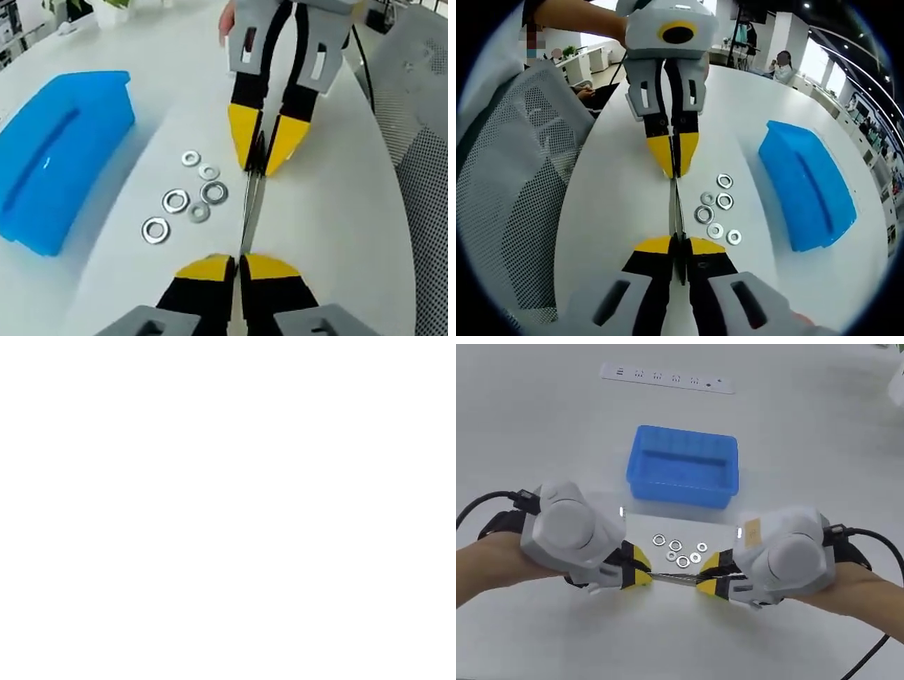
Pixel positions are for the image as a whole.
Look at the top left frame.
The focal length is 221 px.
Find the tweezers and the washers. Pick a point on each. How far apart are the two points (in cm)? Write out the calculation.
Tweezers: pixel (247, 212), depth ~ 14.5 cm
Washers: pixel (184, 202), depth ~ 14.7 cm
Difference across the image ~ 4.3 cm
Depth difference = 14.7 - 14.5 = 0.2 cm
Distance = sqrt(difference across the image**2 + depth difference**2) = sqrt(4.3**2 + 0.2**2) = 4.3 cm
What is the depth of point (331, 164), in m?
0.173
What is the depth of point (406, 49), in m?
0.211
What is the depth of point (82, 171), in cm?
13.7
